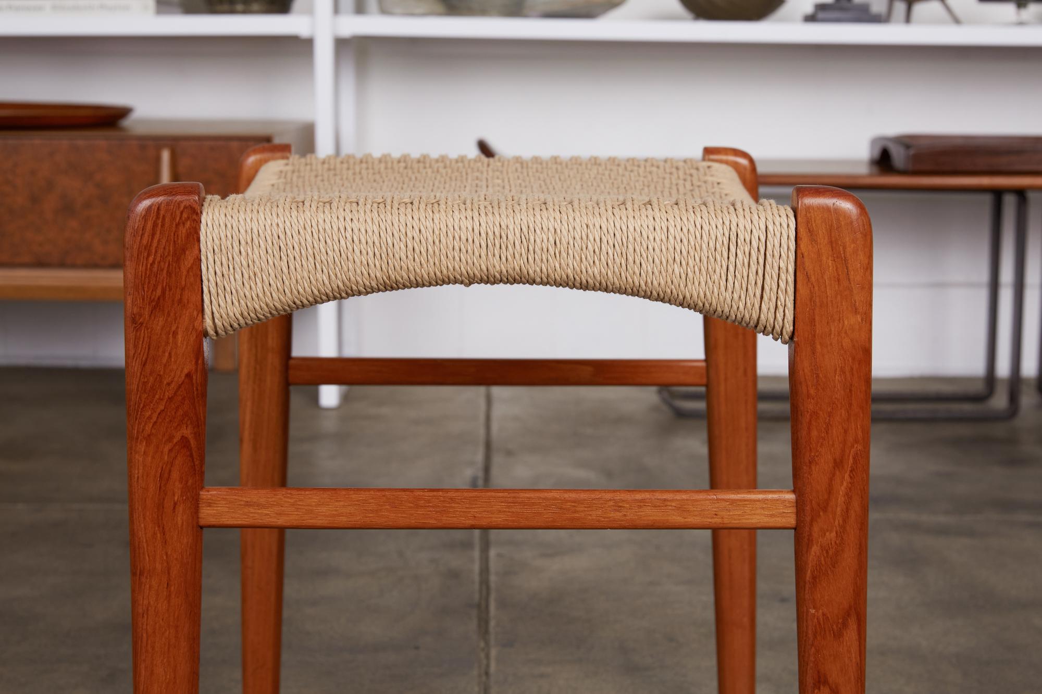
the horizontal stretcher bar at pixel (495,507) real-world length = 0.329 metres
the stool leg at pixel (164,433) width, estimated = 0.041 metres
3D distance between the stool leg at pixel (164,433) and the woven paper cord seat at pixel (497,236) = 0.210 metres
